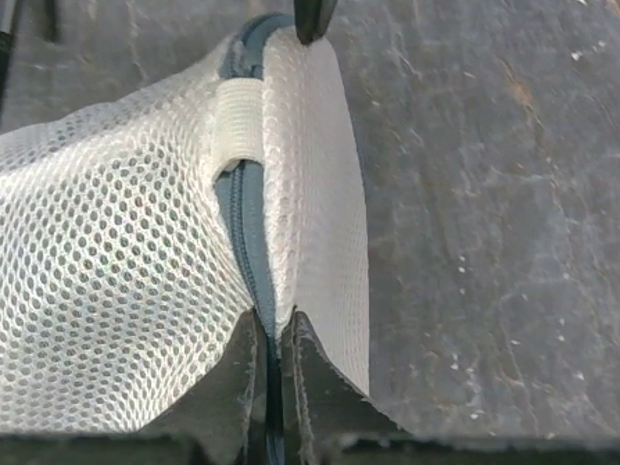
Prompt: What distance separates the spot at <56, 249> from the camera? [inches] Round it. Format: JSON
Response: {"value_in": 7}

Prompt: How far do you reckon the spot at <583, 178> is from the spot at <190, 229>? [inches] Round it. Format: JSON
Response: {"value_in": 13}

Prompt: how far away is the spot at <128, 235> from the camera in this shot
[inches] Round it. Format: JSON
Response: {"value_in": 6}

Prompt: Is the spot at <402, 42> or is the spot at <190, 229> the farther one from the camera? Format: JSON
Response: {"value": "spot at <402, 42>"}

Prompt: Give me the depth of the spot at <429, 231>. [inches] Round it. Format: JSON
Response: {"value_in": 15}

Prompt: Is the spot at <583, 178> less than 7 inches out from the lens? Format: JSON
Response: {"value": false}

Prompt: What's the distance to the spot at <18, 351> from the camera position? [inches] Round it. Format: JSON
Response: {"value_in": 7}

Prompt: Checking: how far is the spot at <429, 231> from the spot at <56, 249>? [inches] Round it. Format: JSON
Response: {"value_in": 10}

